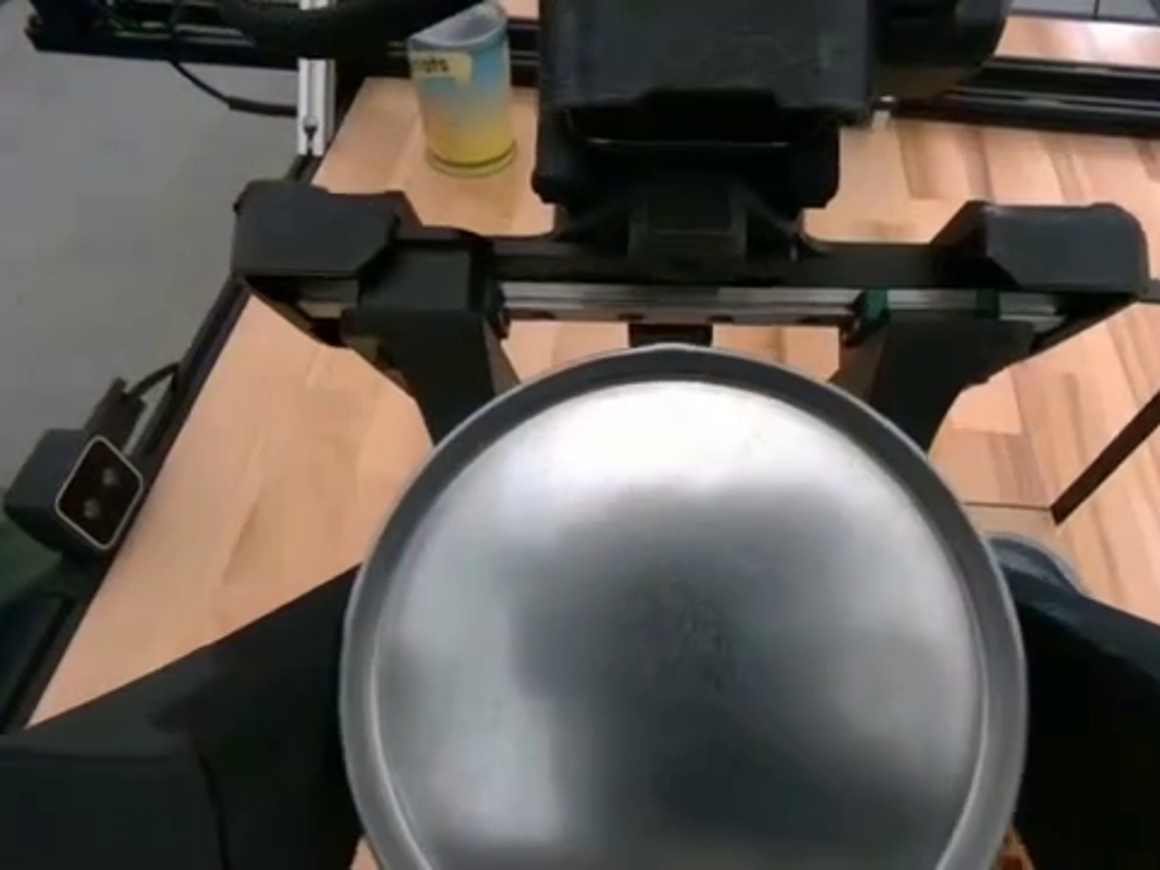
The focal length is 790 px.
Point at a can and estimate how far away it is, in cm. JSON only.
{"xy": [457, 51], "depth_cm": 49.6}
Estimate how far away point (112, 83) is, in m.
2.023
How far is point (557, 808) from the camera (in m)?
0.075
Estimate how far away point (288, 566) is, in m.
0.381
